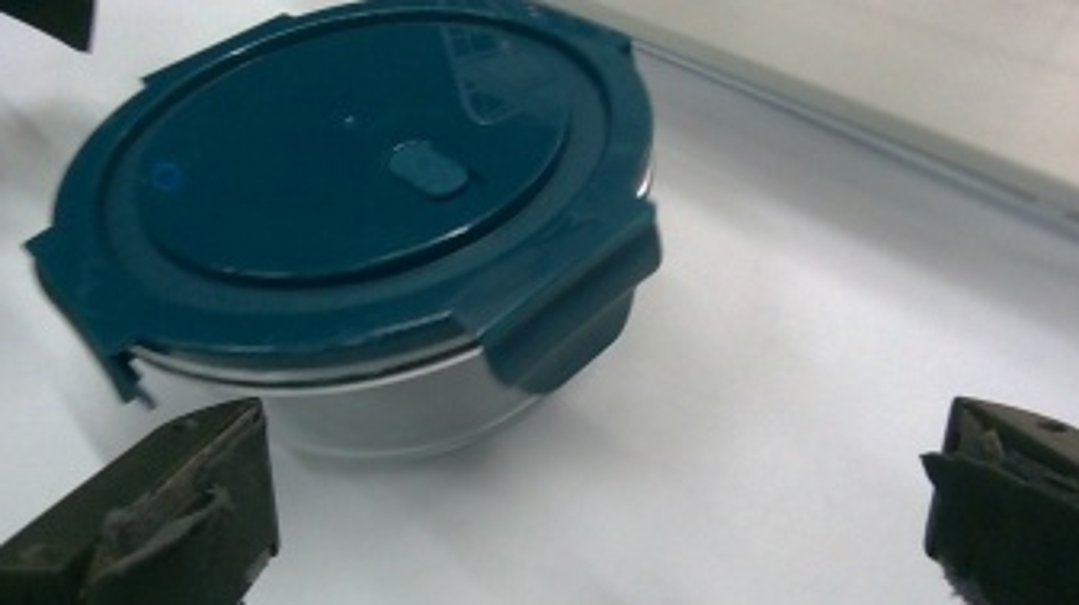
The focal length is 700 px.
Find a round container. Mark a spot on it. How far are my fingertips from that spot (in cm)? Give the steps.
Where the fingertips would meet: at (594, 424), depth: about 11.2 cm
Round container: at (350, 235), depth: about 14.6 cm
Ahead = object depth - fingertip depth = 14.6 - 11.2 = 3.4 cm
Right of the fingertips: about -4.9 cm
Down from the fingertips: about -3.8 cm
Total distance = sqrt(ahead^2 + right^2 + down^2) = sqrt(3.4^2 + (-4.9)^2 + (-3.8)^2) = 7.1 cm
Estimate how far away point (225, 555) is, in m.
0.08
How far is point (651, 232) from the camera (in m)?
0.15
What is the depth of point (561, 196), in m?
0.15
